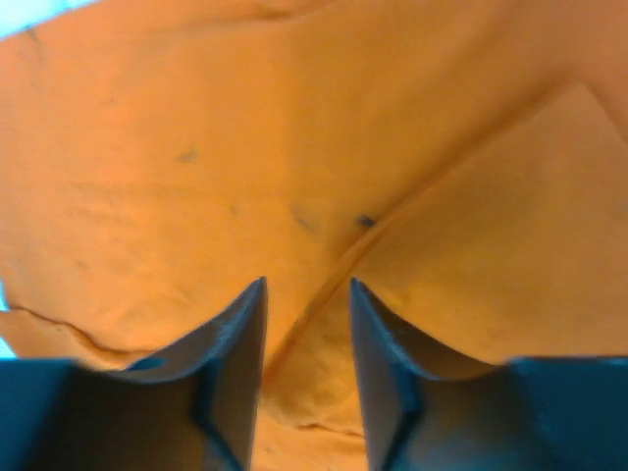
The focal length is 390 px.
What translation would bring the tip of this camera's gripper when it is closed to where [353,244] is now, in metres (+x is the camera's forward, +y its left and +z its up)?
(0.021, -0.020, 0.017)

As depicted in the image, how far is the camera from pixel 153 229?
0.781 ft

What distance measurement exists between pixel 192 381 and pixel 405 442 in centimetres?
5.0

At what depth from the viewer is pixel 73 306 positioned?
328mm

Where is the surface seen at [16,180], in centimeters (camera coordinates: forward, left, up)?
(31.1, 24.3, 4.6)

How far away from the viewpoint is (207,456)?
0.09 meters

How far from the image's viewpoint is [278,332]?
20.8cm

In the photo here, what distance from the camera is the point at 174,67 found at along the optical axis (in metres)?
0.19

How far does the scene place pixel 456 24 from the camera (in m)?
0.12

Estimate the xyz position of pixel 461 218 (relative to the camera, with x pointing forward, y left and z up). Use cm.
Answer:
(14.3, -5.6, 0.7)

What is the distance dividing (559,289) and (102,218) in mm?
268

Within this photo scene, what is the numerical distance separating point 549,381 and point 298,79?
147mm

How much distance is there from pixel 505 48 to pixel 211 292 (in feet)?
0.62

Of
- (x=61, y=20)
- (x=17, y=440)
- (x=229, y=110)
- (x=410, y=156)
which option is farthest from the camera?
(x=61, y=20)

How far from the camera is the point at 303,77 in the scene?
0.518ft

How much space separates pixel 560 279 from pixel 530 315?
0.02 metres

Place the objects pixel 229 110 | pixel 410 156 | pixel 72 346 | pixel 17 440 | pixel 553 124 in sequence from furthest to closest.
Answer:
1. pixel 72 346
2. pixel 229 110
3. pixel 410 156
4. pixel 553 124
5. pixel 17 440

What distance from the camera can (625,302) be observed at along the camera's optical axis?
0.407ft

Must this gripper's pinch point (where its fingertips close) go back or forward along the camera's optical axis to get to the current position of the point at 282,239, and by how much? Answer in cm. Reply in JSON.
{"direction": "forward", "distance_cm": 4.1}

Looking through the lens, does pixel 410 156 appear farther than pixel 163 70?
No

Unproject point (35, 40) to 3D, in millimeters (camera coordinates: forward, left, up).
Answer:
(243, 177, 125)

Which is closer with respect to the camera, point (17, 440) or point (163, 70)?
point (17, 440)

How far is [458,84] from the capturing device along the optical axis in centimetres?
13.0

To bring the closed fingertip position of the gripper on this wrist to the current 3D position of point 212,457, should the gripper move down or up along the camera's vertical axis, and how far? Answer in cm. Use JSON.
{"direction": "down", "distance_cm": 3.2}

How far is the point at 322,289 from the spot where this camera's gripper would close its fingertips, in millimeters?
37

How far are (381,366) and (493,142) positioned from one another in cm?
8.4
